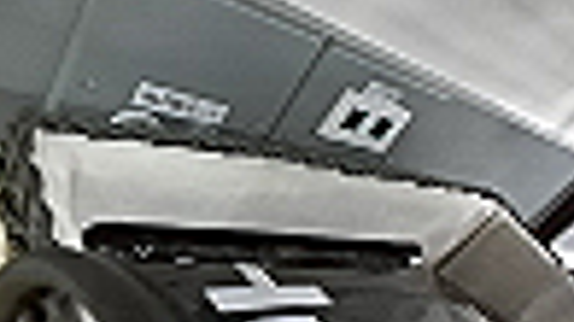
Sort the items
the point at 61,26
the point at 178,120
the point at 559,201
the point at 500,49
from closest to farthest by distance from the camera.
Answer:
the point at 61,26 < the point at 178,120 < the point at 500,49 < the point at 559,201

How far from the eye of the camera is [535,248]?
1.311ft

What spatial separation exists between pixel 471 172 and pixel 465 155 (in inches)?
1.24

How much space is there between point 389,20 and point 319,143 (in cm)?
10.7

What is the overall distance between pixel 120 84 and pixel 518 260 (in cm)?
31.3

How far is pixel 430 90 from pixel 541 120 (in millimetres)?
259

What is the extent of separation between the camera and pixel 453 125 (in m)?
0.410

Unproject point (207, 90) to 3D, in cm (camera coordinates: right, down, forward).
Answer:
(-4.3, -3.7, 28.2)

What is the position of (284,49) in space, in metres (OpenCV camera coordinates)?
(-0.002, -0.060, 0.292)

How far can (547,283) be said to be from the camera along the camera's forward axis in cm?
39.5

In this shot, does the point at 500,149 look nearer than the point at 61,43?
No

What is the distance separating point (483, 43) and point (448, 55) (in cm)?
3.4

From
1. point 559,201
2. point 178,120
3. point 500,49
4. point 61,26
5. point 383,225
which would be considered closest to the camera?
point 61,26

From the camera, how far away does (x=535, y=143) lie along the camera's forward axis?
0.500 meters

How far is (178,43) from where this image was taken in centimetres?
25.8

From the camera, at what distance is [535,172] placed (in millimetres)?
540

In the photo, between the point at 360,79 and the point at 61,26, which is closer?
the point at 61,26

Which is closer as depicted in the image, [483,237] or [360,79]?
[360,79]

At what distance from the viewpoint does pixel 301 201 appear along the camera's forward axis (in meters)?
0.312

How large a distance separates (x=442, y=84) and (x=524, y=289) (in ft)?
0.539

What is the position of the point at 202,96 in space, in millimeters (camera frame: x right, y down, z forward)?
(-46, -34, 282)

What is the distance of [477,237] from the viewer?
417 mm

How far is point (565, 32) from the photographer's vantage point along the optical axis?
1.602ft
